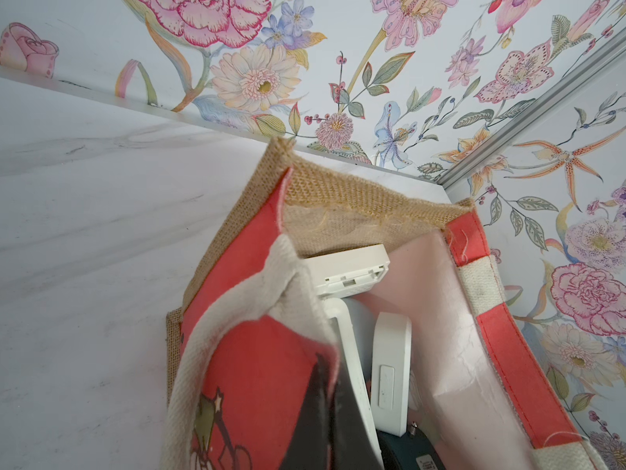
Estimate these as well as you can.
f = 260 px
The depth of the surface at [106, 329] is 25.2 cm.
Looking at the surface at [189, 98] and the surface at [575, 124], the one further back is the surface at [575, 124].
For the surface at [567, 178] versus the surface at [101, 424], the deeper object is the surface at [567, 178].
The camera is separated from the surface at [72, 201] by 28.6 cm.
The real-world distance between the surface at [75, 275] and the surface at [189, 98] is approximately 28.1 cm.
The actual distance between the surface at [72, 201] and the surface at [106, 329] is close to 13.0 cm.
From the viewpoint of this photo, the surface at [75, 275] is 25.9 cm away.
